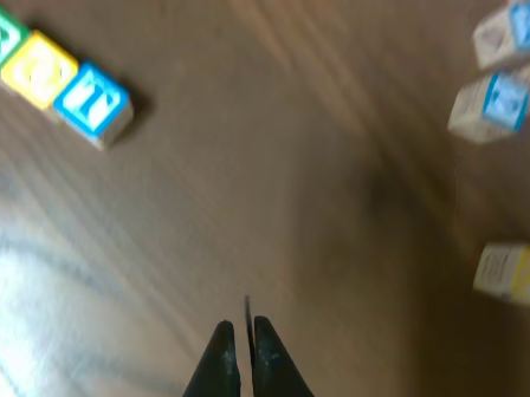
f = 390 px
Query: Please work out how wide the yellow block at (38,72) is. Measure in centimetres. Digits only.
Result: 3.1
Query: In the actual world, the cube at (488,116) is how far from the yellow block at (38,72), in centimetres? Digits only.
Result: 26.6
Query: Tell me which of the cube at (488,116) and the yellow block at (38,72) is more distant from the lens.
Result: cube
